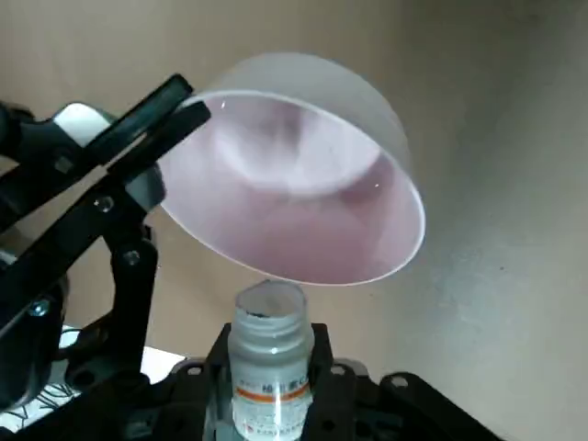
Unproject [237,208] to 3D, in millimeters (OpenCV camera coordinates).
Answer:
(-33, -10, 202)

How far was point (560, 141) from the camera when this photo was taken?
0.287 meters

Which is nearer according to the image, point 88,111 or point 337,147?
point 88,111

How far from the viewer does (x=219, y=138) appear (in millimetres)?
185

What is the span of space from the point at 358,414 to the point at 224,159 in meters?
0.141

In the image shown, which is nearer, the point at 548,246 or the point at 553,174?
the point at 553,174

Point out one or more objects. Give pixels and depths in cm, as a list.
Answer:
- pink bowl (303, 211): 20.4 cm
- vitamin box (268, 363): 12.0 cm

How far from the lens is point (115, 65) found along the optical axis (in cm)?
35.2

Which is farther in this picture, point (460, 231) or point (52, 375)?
point (460, 231)

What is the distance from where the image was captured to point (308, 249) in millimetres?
200

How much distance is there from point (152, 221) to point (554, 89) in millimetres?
434

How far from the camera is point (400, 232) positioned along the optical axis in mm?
159

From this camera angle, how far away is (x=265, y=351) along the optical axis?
12.1 cm

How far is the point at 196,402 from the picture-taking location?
8.9 centimetres

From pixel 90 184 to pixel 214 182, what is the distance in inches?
13.22

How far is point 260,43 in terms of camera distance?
30.5cm

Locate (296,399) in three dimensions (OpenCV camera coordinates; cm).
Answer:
(0.0, 6.2, 12.6)

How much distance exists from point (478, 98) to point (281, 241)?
20.7cm
